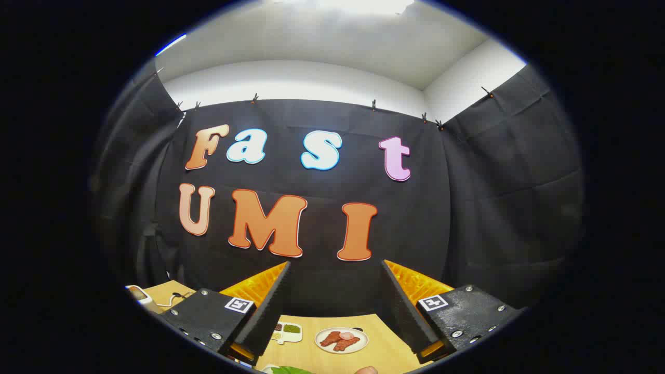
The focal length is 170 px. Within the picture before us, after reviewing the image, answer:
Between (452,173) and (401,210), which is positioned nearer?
(401,210)

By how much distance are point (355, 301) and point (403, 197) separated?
613mm

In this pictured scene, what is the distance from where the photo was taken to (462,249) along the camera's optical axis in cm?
66.8

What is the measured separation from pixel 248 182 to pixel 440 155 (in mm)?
1105

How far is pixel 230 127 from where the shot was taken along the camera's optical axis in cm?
81.0

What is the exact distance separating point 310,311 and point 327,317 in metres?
0.087

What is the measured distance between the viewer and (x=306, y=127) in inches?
33.31

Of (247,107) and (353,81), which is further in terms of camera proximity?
(353,81)

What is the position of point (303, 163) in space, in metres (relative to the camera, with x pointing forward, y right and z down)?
(0.767, -0.159, -0.161)

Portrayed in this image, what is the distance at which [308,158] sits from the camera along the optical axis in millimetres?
778

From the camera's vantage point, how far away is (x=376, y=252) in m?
0.697

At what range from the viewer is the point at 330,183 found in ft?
2.477

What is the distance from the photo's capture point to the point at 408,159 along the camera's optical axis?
857mm

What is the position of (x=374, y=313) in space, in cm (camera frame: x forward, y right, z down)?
(61.3, 18.1, 66.7)

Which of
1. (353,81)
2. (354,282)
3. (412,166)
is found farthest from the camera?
(353,81)

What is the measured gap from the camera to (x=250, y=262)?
0.629m

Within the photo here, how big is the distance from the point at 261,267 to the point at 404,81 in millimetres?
2637
